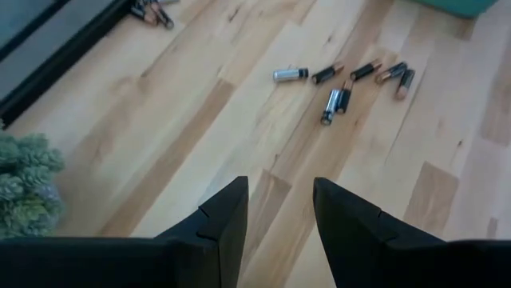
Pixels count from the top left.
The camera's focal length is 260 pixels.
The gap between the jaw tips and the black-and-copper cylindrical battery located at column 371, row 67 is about 33.2 centimeters.
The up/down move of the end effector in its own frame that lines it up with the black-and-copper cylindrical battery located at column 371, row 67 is 3.6 centimeters up.
